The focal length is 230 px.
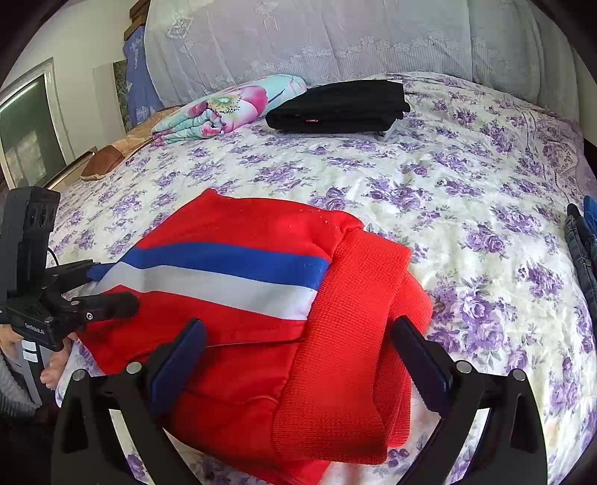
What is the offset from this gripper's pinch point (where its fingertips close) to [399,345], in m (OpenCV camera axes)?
(0.044, 0.005, -0.037)

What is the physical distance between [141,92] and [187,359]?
178.7cm

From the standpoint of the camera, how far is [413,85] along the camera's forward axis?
45.8 centimetres

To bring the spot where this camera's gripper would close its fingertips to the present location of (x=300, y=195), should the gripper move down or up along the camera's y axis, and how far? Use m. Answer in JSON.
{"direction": "up", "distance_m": 0.099}

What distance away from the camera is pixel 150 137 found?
68.1cm

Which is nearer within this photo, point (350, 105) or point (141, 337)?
point (141, 337)

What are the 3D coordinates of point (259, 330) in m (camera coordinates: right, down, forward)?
(-0.018, 0.033, 0.096)

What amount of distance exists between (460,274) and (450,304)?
32mm

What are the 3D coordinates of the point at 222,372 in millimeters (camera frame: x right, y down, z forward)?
(-34, 52, 88)

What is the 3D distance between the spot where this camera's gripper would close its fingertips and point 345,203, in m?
0.128

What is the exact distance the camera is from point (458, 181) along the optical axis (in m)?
0.242

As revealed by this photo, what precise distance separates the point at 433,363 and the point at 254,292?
3.30 inches

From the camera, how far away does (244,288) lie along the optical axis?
0.109 metres

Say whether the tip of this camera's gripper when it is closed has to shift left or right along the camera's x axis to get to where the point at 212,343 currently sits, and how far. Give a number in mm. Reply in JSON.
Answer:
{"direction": "left", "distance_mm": 42}

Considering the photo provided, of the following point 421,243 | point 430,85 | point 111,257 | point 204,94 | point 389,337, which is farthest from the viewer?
point 204,94

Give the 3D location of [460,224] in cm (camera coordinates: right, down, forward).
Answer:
(15.4, -2.9, 18.1)

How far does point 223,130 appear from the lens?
1.641 ft

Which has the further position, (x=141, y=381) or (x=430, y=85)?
(x=430, y=85)

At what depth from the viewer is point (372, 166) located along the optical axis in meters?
0.279

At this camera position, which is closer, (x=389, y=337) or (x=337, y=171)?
(x=389, y=337)

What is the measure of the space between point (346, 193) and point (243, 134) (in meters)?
0.388

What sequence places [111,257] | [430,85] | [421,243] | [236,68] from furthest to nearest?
1. [236,68]
2. [430,85]
3. [111,257]
4. [421,243]

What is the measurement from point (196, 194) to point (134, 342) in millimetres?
235

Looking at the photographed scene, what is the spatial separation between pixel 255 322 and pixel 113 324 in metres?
0.124

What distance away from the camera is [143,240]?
17.5 cm

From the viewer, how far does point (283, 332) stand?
0.093 metres

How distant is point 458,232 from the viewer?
173 millimetres
